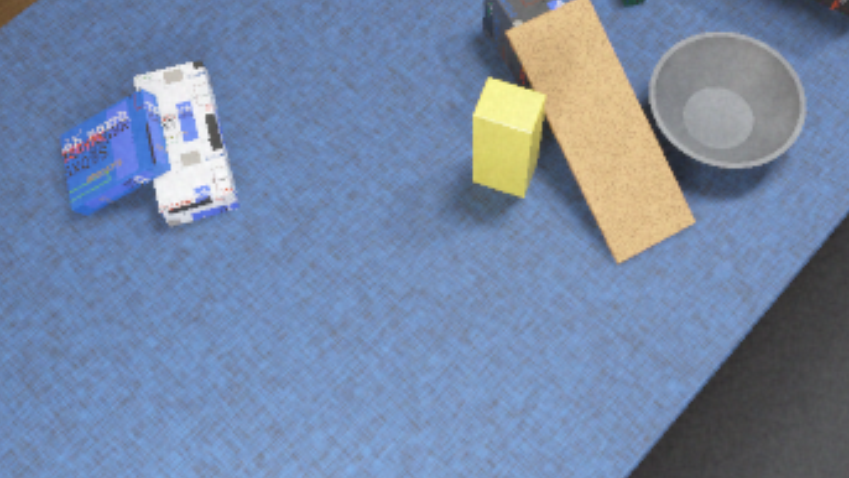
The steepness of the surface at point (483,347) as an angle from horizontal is 0 deg.
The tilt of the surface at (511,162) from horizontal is 90 deg.
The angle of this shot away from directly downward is 22 deg.
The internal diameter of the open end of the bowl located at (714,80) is 4.6 inches.
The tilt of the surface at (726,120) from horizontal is 0 deg.
